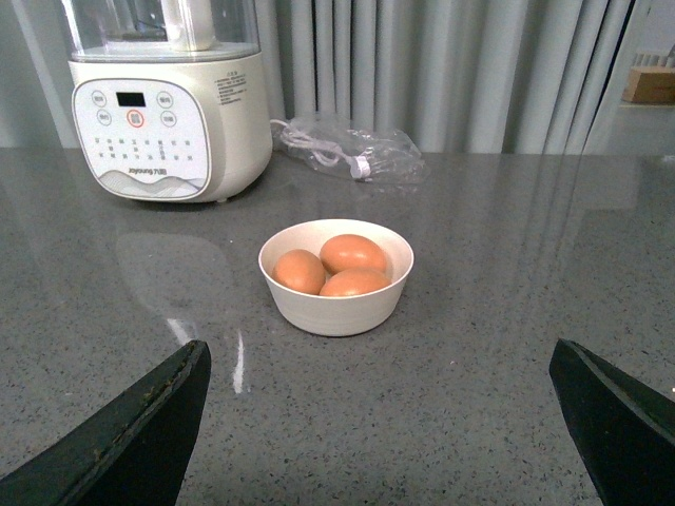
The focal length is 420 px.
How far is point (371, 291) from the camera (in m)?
0.29
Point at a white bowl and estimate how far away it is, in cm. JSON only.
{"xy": [352, 315], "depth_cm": 28.8}
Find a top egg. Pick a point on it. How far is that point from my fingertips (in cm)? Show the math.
Where the fingertips would meet: pixel (372, 352), depth ≈ 10.0 cm
Top egg: pixel (345, 252), depth ≈ 34.4 cm
Ahead = object depth - fingertip depth = 34.4 - 10.0 = 24.4 cm
Right of the fingertips ≈ -0.3 cm
Down from the fingertips ≈ -2.7 cm
Distance = sqrt(ahead^2 + right^2 + down^2) = sqrt(24.4^2 + (-0.3)^2 + (-2.7)^2) = 24.6 cm
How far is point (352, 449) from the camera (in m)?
0.23
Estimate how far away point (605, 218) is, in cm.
48.4
